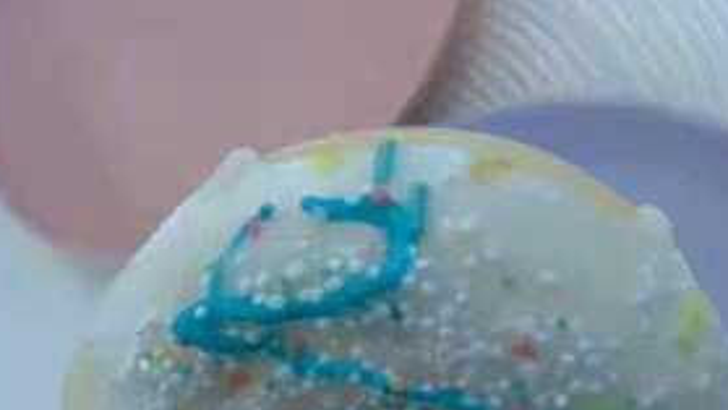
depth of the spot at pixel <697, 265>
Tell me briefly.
Approximately 0.21 m.

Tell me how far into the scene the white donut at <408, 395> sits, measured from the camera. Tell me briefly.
About 0.08 m.

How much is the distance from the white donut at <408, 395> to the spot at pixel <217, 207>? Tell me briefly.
Straight line: 0.03 m.

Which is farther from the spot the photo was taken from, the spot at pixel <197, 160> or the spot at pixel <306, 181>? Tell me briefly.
The spot at pixel <197, 160>.

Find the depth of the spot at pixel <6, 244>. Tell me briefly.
Close to 0.33 m.

